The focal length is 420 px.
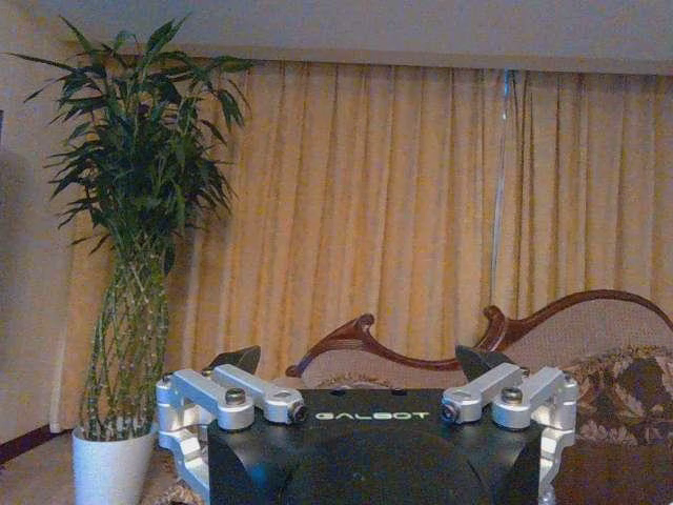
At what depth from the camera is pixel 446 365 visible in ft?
5.94

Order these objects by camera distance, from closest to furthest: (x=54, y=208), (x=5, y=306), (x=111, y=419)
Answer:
1. (x=111, y=419)
2. (x=5, y=306)
3. (x=54, y=208)

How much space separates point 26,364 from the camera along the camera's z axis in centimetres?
221.8

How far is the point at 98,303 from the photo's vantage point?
2.43 metres

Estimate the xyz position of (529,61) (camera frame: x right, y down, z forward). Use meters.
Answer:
(1.052, -1.083, 2.260)

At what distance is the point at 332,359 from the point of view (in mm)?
1813

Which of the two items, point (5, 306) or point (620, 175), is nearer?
point (5, 306)

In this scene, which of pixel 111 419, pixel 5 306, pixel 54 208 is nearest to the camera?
pixel 111 419

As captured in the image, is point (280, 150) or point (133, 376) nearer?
point (133, 376)

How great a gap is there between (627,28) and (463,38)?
0.73 metres

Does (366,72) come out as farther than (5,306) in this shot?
Yes

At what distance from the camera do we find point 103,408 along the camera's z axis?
1857mm

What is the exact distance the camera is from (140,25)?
2.13 metres

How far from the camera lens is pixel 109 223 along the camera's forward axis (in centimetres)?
177.6

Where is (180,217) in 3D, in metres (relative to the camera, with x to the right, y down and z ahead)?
(-0.648, -0.167, 1.690)

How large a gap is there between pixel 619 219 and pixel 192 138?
236.3cm

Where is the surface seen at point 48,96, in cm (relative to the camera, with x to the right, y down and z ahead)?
(-158.4, -88.4, 223.7)

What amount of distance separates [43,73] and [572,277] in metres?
3.13

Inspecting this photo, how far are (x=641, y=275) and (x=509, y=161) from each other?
0.98 m

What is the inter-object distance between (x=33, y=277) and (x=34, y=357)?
44.7 cm

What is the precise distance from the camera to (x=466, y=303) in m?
2.33

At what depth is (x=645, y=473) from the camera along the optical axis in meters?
0.54

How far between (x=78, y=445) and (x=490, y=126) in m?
2.56
